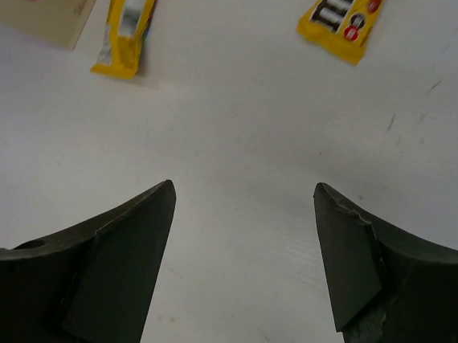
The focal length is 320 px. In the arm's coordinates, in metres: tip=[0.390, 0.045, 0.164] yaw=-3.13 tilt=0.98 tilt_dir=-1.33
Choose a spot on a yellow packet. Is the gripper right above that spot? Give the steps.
Yellow packet: at (338, 23)
Going straight down, the gripper lands at: (302, 182)
Gap right in the image ≈ 0.036 m
Gap up in the image ≈ 0.134 m
Image right, in the arm's axes = (cos(yaw), sin(yaw)) = (cos(-3.13), sin(-3.13)) = (-1.000, -0.012)
Image up, in the arm's axes = (-sin(yaw), cos(yaw)) = (0.012, -1.000)
Move = gap right × image right + gap up × image up = 0.036 × (-1.000, -0.012) + 0.134 × (0.012, -1.000) = (-0.034, -0.134) m
Target = tip + move = (0.390, 0.045) + (-0.034, -0.134) = (0.356, -0.089) m
Distance to move = √((-0.034)² + (-0.134)²) = 0.138 m
Lined up (within 0.02 m)? 0.138 ≥ 0.02, so no
